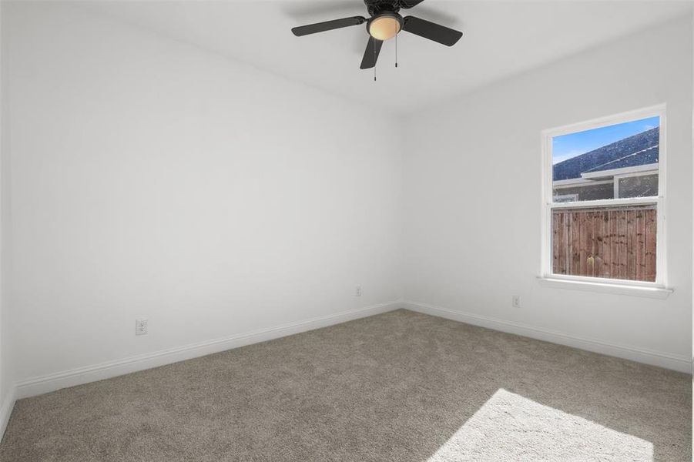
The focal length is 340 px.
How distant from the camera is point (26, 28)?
7.14 ft

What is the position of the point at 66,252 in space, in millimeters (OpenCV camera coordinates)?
(-1877, 147, 2291)

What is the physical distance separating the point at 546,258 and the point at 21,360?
413 centimetres

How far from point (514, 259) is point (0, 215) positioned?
3.91 m

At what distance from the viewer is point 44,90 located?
7.30ft

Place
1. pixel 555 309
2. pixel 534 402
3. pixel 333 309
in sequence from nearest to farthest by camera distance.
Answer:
pixel 534 402
pixel 555 309
pixel 333 309

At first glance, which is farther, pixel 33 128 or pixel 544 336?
pixel 544 336

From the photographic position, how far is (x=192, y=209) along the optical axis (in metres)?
2.83

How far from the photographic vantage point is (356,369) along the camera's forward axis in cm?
258

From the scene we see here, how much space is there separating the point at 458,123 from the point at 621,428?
3.11 m

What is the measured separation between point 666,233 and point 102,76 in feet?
14.0

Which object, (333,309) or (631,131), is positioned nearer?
(631,131)

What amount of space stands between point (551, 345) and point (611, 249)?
98 centimetres

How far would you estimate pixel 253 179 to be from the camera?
319 centimetres

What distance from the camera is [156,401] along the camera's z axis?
209cm

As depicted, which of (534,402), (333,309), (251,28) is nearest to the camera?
(534,402)

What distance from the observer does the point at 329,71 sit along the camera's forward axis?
331cm

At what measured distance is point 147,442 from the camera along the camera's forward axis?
1696 millimetres

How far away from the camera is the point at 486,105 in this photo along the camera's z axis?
365cm

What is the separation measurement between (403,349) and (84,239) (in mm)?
2577

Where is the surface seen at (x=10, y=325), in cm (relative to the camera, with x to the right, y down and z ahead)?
(-205, 57, 208)

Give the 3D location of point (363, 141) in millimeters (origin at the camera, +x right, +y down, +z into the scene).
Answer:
(206, -1090, 4156)

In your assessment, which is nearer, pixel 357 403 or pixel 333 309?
pixel 357 403
